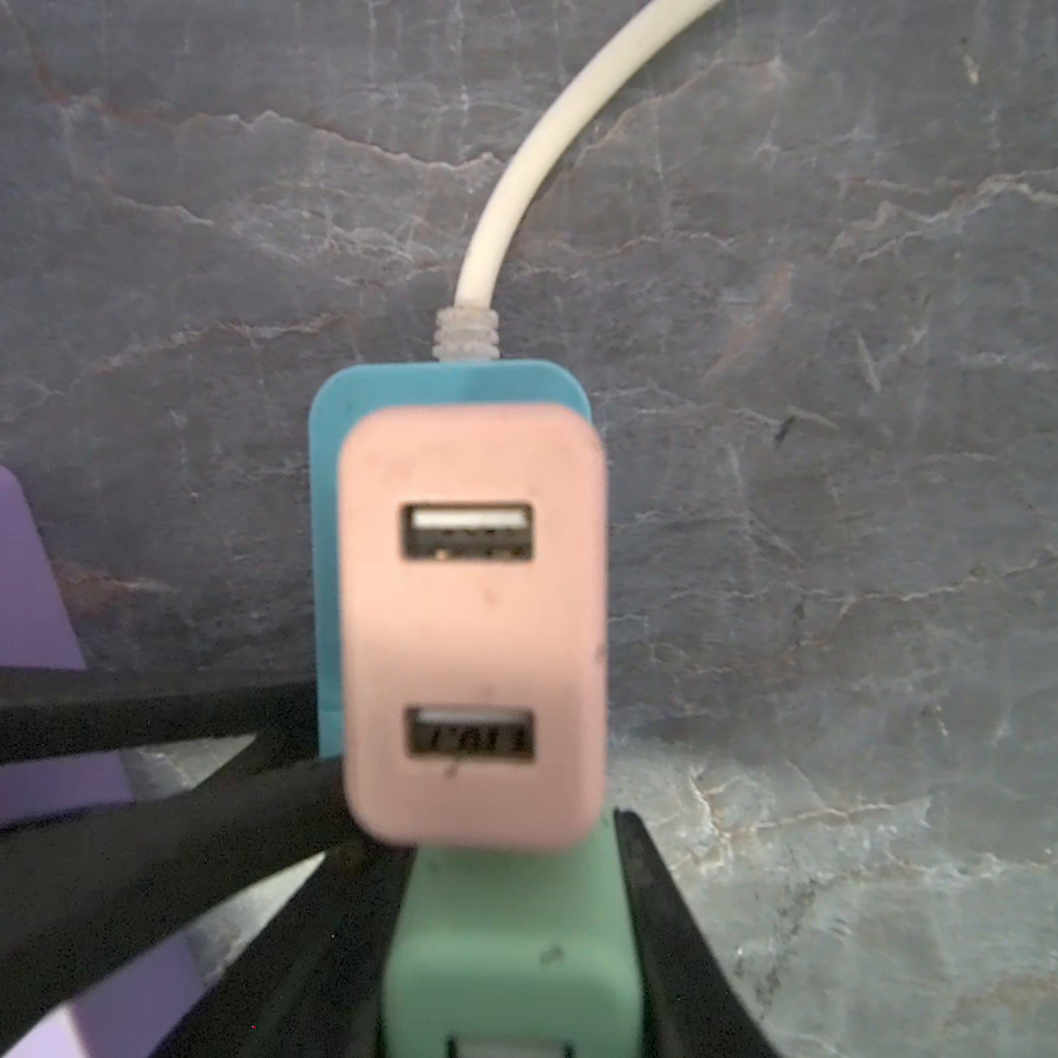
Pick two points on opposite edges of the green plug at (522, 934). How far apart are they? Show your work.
Real size ≈ 2.5 cm
Opposite edges: (394, 934), (635, 934)
Apparent size = 635 − 394 = 241 px
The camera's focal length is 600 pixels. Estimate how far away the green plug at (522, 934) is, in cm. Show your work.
Depth = focal length × real size ÷ apparent size = 600 × 2.5 ÷ 241 = 6.2 cm
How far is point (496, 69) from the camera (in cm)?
12.6
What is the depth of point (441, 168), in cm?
12.8
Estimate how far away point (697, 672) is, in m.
0.129
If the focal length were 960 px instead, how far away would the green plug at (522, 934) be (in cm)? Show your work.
Depth = focal length × real size ÷ apparent size = 960 × 2.5 ÷ 241 = 10.0 cm
